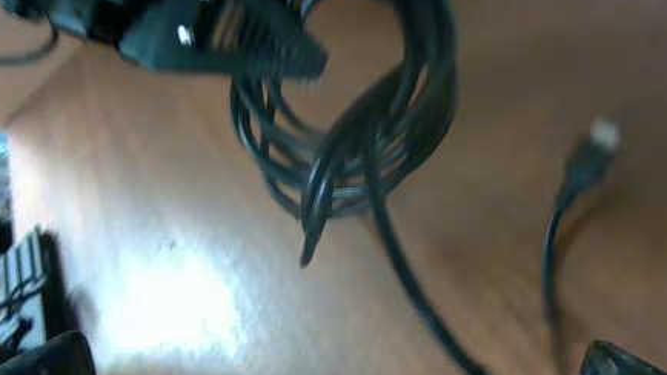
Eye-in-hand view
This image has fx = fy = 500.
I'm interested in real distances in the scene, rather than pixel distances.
(1) Now find how far point x=560, y=168 is from point x=31, y=85. A rough figure will do. Don't use digits.
Solution: Thirty-two inches
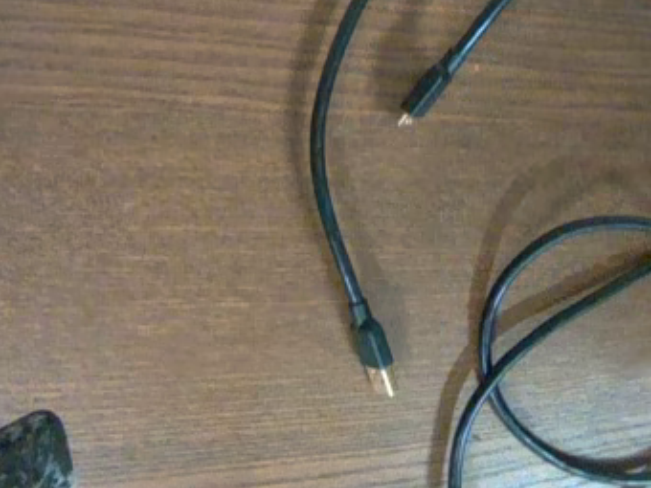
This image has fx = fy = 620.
(2) Now find how far point x=89, y=475 is from point x=23, y=146. A rough figure will do. Don't use digits.
Solution: Five inches
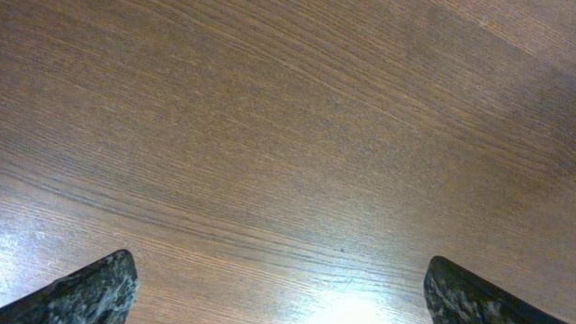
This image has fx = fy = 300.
(3) Now find how far point x=131, y=155 is from point x=498, y=110. A rough figure will do. Don't use digits.
Solution: Thirteen inches
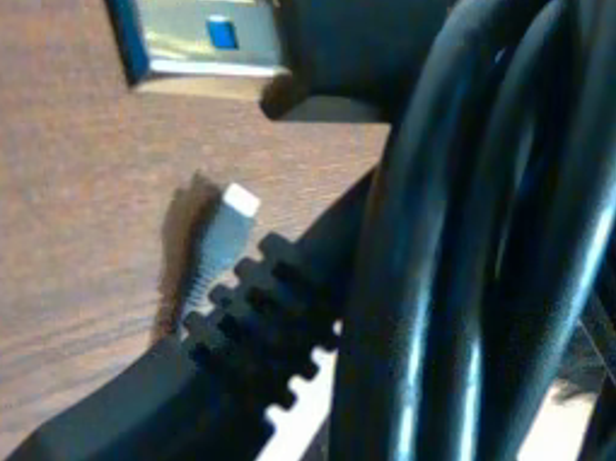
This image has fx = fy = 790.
(4) Now find how far point x=54, y=42 is from point x=556, y=327. A rough figure will do. Don't use digits.
Solution: Eleven inches
